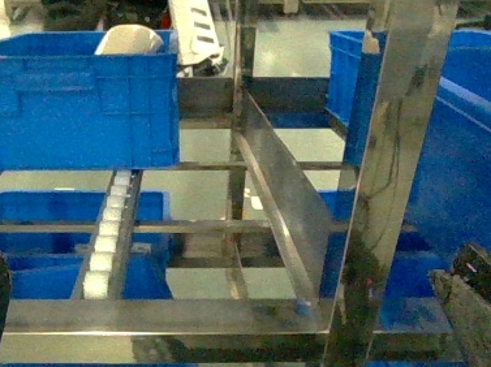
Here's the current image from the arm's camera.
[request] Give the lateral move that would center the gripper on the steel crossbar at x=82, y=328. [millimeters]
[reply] 94 left
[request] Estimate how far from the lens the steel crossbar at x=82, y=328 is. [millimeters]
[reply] 445
